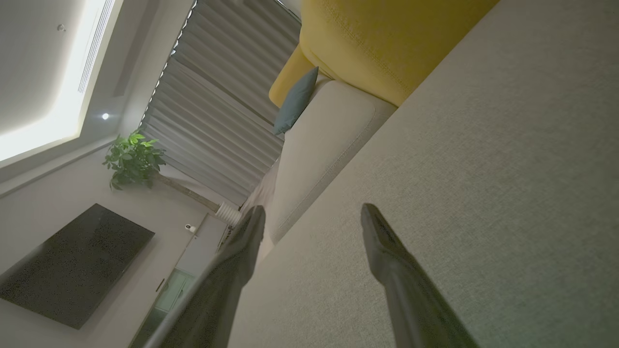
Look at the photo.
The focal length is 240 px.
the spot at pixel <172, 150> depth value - 3997 mm
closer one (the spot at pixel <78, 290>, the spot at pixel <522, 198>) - The spot at pixel <522, 198>
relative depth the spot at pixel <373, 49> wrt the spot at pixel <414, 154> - 199 mm
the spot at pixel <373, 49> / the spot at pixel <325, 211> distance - 356 mm
